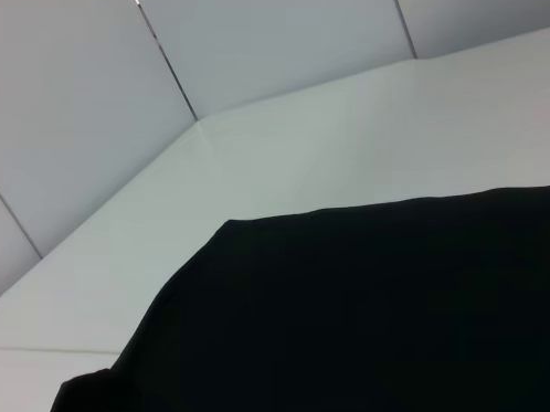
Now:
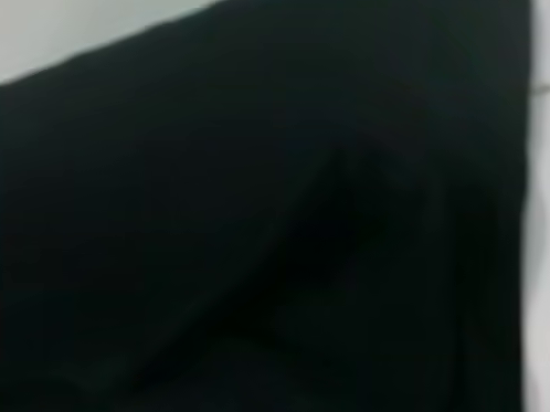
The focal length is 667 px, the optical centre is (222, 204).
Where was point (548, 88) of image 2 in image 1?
out of view
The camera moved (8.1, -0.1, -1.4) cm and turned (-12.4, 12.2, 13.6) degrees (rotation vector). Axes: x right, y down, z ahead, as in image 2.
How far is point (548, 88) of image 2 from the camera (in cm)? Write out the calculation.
Same point in image 1: out of view, so can't triangulate
Estimated depth ≈ 32.9 cm
